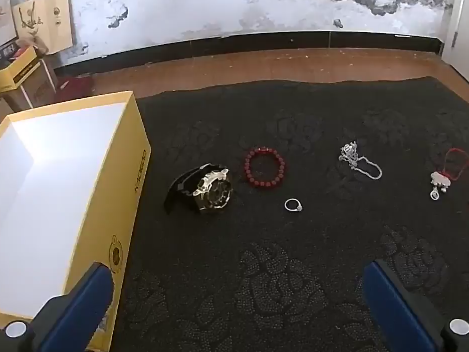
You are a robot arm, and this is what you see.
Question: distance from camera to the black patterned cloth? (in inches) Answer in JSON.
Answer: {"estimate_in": 10.5}

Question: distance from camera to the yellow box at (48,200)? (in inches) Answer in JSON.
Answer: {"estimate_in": 16.0}

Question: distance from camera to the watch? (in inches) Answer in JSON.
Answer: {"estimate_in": 13.8}

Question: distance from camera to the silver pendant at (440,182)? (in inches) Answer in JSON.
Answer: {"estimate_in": 14.6}

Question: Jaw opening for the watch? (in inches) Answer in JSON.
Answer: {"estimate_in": 3.1}

